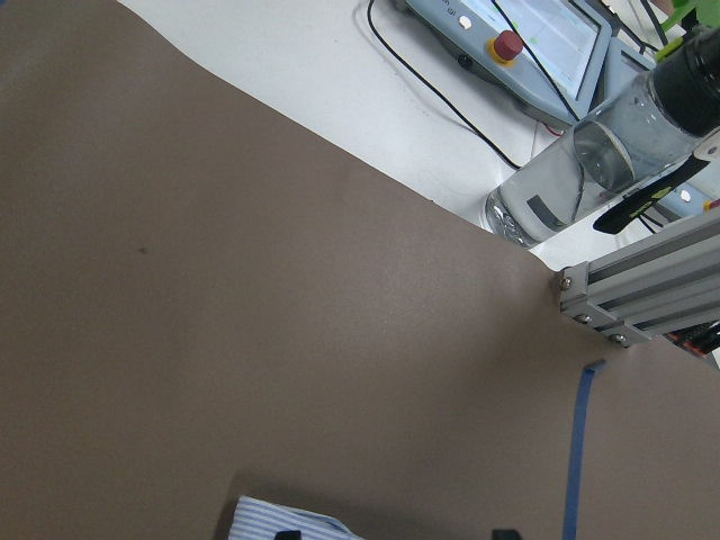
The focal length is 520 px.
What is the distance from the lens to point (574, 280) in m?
0.349

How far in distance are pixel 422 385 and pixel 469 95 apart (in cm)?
38.1

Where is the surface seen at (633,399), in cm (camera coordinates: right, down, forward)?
(18.9, 8.8, 36.2)

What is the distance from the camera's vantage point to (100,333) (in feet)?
0.751

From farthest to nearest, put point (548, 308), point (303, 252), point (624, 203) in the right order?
point (624, 203), point (548, 308), point (303, 252)

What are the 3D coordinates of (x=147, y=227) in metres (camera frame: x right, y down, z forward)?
(-0.103, -0.022, 0.254)

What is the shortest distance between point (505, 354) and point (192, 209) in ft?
0.664

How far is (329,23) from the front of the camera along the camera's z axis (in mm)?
506

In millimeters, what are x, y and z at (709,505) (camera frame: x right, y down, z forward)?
(240, 160, 357)

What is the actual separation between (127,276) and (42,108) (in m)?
0.093

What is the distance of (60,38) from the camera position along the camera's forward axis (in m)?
0.267

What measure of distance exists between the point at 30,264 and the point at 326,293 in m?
0.138

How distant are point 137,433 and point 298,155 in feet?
0.565

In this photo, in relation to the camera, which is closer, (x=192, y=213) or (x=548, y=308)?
(x=192, y=213)

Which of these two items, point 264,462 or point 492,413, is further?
point 492,413

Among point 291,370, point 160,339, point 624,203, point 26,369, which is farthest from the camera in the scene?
point 624,203

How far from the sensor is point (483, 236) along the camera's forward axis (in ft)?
1.148

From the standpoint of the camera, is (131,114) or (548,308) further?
(548,308)

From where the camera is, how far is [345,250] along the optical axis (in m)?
0.300

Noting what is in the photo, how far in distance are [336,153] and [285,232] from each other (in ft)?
0.220

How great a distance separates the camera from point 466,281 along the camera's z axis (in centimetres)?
33.2

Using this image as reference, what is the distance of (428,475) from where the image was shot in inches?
10.80

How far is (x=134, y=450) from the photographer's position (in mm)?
219
